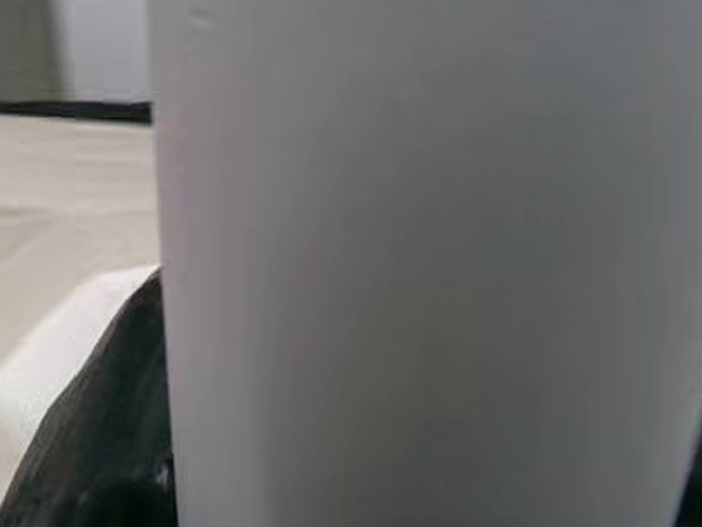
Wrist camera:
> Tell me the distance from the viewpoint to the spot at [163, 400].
Roughly 63 mm from the viewpoint.
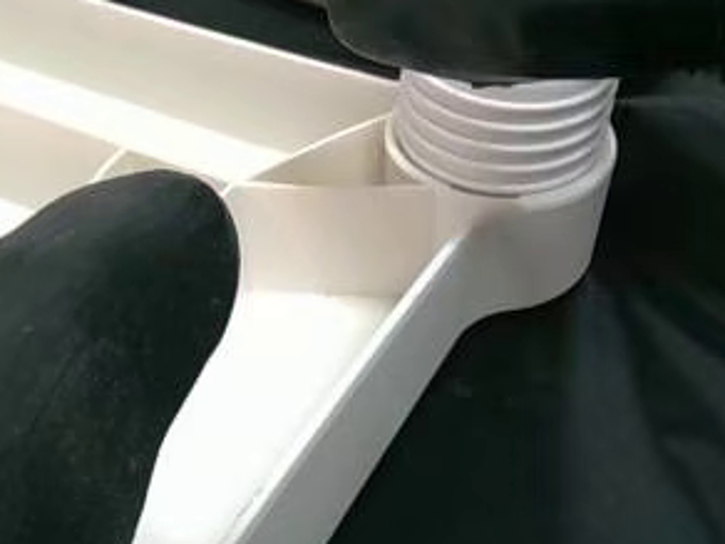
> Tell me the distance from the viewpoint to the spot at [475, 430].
Roughly 193 mm from the viewpoint.
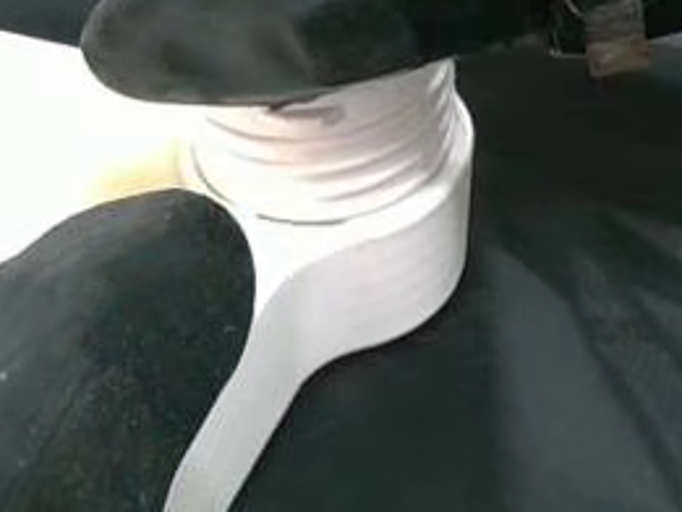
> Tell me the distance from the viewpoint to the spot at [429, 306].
Roughly 185 mm from the viewpoint.
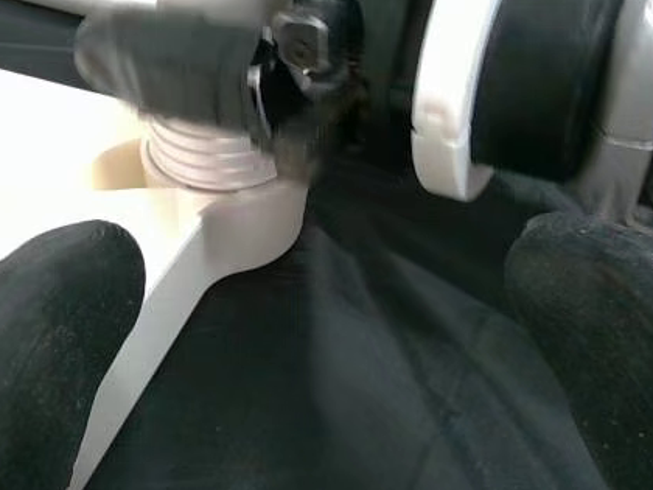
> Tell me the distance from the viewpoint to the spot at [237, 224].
Roughly 166 mm from the viewpoint.
